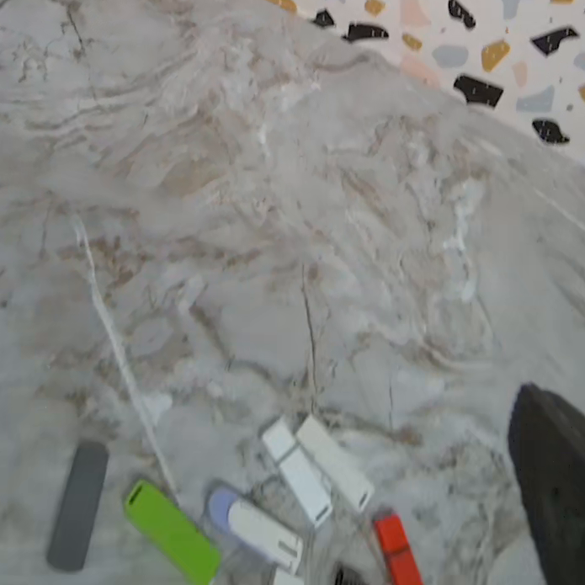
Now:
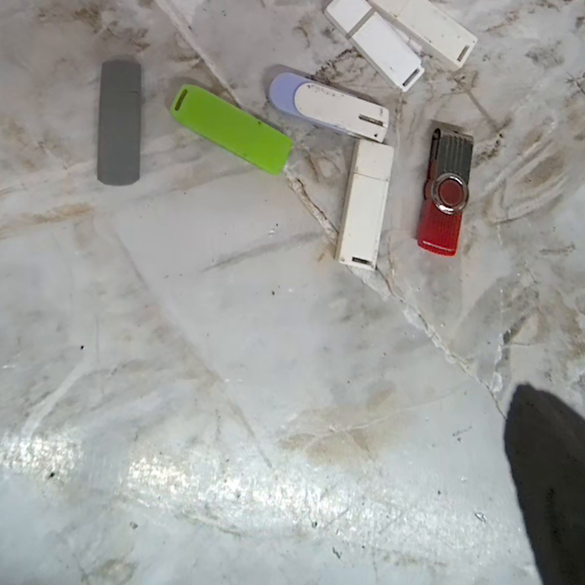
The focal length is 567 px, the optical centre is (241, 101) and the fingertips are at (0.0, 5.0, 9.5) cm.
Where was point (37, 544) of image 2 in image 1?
out of view
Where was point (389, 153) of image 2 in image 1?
out of view
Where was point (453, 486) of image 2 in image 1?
out of view
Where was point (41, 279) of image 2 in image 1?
out of view
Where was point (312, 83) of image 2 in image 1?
[243, 502]
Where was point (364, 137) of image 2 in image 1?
[280, 566]
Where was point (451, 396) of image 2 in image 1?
out of view
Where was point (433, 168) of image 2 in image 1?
out of view
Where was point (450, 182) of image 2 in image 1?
out of view
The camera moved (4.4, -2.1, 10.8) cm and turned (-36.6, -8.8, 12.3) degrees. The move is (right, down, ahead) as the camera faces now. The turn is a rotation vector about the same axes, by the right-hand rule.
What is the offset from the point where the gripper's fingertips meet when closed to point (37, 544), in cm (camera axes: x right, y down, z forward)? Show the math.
Match in image 1: out of view, so can't triangulate
Estimated depth ≈ 23.7 cm
Right of the camera ≈ -8.5 cm
Down from the camera ≈ 17.3 cm
Offset = (right, down, depth) - fingertips = (-8.5, 17.3, 23.7) - (0.0, 5.0, 9.5) = (-8.5, 12.3, 14.2) cm
Is that point where the fingertips would close? no
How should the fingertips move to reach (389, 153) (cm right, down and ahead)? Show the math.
Match in image 1: out of view, so can't triangulate
Estimated depth ≈ 26.9 cm
Right of the camera ≈ 7.0 cm
Down from the camera ≈ 2.3 cm
Offset = (right, down, depth) - fingertips = (7.0, 2.3, 26.9) - (0.0, 5.0, 9.5) = (7.0, -2.7, 17.4) cm
Is that point where the fingertips would close? no
